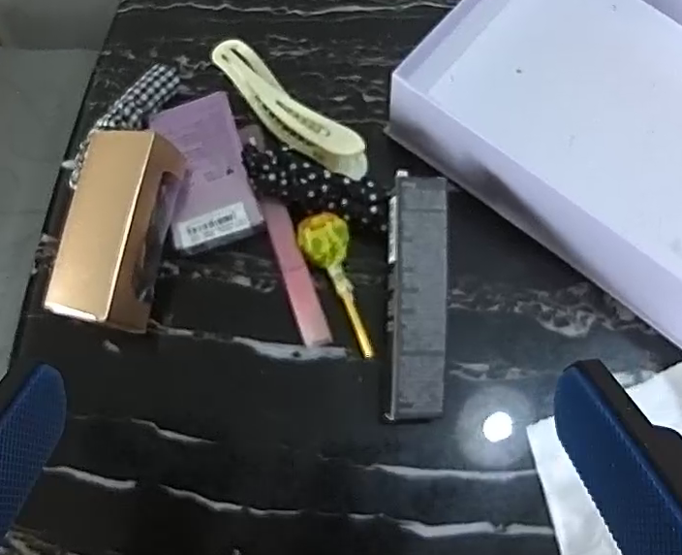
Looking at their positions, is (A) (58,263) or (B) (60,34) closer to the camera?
(A) (58,263)

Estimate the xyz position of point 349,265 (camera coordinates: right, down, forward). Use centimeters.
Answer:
(0.4, -0.6, 31.9)

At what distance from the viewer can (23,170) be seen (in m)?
0.665

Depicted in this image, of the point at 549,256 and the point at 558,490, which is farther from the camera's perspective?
the point at 549,256

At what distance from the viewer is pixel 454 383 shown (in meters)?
0.298

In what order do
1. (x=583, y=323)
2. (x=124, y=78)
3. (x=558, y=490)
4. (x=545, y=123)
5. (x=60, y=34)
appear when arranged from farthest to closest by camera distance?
(x=60, y=34)
(x=124, y=78)
(x=545, y=123)
(x=583, y=323)
(x=558, y=490)

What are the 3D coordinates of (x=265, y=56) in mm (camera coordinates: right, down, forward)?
(-48, -141, 363)

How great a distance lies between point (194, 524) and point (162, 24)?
321 millimetres

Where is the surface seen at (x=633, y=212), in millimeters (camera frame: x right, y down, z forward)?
(171, -33, 318)

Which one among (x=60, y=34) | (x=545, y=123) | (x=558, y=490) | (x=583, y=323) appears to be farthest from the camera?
(x=60, y=34)

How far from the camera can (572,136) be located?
333 millimetres

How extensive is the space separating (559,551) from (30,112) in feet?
2.484

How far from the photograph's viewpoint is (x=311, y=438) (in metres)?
0.293

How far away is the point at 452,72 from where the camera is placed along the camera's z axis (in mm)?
349

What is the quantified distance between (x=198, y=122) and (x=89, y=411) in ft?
0.577

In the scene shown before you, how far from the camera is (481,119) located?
33.8cm

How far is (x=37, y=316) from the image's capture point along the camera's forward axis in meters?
0.316

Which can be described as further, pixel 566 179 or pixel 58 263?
pixel 566 179

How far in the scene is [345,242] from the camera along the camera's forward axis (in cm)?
30.7

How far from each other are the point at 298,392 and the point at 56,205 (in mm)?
189

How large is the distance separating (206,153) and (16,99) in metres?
0.545

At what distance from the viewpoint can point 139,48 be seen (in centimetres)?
37.1

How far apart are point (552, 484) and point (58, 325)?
0.917 feet
